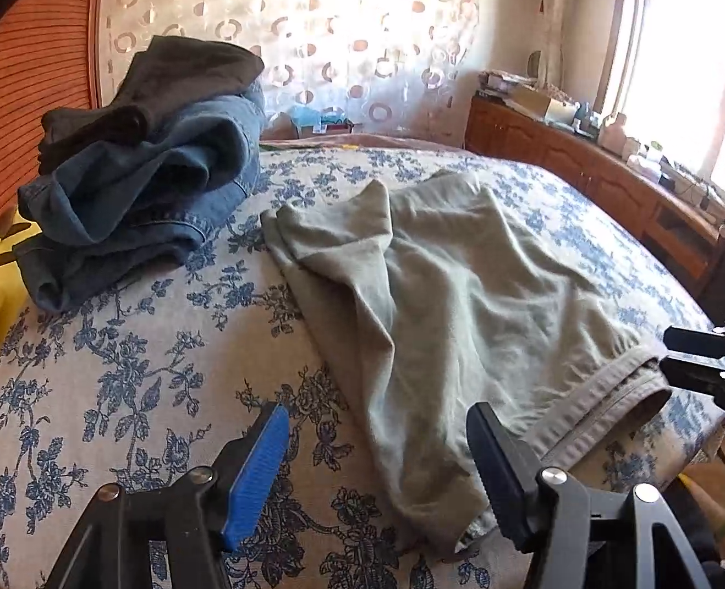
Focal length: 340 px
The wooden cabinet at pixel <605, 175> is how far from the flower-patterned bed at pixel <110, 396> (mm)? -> Straight line: 1698 mm.
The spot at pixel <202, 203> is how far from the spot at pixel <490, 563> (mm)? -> Straight line: 265 mm.
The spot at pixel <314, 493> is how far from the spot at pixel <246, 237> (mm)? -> Straight line: 191 mm.
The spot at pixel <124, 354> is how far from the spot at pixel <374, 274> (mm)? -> Straight line: 147 mm.
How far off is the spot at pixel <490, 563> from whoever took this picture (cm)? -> Somewhere near 9.4 cm.
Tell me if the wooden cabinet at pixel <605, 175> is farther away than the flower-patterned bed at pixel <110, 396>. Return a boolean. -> true
